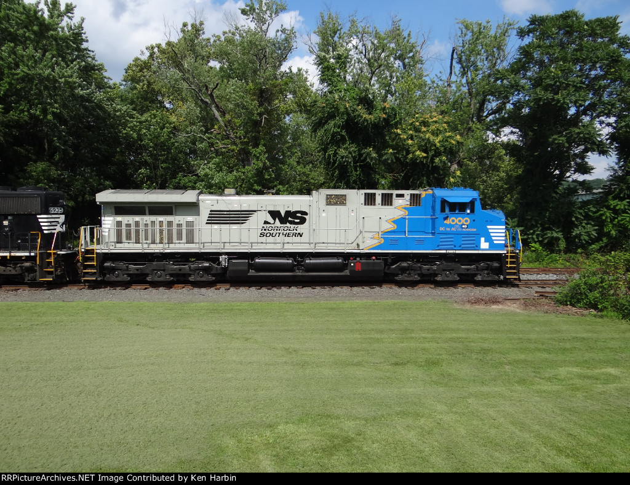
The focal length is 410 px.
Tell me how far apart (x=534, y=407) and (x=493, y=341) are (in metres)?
3.06

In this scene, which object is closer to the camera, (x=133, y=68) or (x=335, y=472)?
(x=335, y=472)

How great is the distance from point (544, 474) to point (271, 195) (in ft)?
44.8

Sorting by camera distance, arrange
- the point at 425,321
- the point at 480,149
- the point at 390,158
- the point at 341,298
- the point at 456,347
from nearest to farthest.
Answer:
the point at 456,347
the point at 425,321
the point at 341,298
the point at 390,158
the point at 480,149

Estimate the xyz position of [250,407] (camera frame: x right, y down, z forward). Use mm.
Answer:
(-914, 2317, 5824)

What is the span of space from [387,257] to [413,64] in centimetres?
2326

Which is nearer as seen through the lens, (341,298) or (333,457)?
(333,457)

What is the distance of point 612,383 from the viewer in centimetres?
674

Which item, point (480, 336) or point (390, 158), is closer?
point (480, 336)

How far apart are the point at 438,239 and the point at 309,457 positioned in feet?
39.6

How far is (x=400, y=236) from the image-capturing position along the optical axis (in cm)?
1557

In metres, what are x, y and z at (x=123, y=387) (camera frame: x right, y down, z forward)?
(-2.98, 2.25, 6.43)

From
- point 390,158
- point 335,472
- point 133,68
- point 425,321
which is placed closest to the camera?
point 335,472

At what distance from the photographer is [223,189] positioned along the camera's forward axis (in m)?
22.8

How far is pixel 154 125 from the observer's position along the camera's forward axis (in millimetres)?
25875

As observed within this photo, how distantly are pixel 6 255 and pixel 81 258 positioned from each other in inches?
105

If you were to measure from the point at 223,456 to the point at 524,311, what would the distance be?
1000cm

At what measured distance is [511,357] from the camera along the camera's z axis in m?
7.90

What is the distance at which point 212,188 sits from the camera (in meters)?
23.2

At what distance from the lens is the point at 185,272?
15.4m

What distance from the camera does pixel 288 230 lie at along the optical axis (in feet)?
51.7

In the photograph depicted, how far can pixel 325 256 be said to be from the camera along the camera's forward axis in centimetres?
1571

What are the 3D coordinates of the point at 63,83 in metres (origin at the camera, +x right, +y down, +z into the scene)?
(-12.72, -8.05, 20.94)
